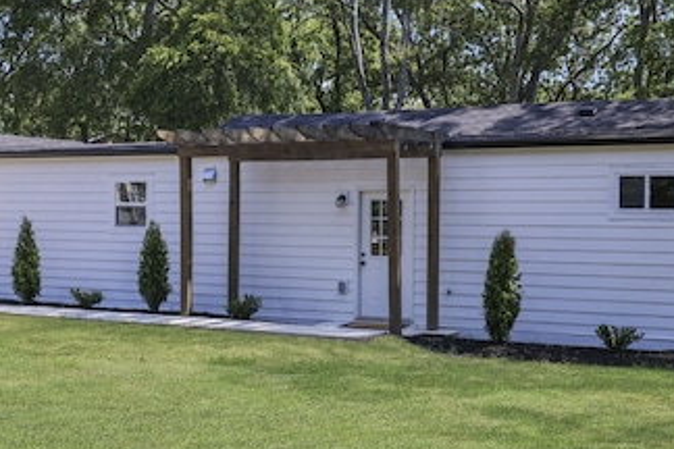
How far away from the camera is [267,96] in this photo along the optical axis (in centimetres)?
2480

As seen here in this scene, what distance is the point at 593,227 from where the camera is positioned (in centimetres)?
1136

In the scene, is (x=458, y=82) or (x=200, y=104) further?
(x=458, y=82)

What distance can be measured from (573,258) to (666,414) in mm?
4333

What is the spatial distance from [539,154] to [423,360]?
3.20 meters

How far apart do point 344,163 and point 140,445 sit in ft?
24.2

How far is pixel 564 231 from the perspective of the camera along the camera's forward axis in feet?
37.8

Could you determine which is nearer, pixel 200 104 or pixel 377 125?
pixel 377 125

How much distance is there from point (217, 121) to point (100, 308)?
10.7m

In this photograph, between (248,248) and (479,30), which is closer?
(248,248)

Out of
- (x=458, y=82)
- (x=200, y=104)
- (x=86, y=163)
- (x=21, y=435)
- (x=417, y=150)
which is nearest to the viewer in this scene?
(x=21, y=435)

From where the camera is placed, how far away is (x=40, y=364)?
890 cm

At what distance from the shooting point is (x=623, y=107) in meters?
12.9

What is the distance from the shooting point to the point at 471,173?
12.1 metres

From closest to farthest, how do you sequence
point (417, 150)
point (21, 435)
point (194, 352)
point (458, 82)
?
point (21, 435) < point (194, 352) < point (417, 150) < point (458, 82)

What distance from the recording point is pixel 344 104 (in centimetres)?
2943

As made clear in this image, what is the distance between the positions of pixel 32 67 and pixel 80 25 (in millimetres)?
1738

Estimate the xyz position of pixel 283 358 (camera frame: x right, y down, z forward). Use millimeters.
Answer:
(-511, 1286, 9630)

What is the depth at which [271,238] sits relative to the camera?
1340 centimetres

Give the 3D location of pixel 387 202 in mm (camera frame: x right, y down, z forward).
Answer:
(606, -261, 12107)

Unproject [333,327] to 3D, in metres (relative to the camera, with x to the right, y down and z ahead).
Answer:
(-0.04, 1.25, 12.21)

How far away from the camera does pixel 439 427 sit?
21.8 feet

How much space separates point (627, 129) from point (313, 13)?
1862 cm
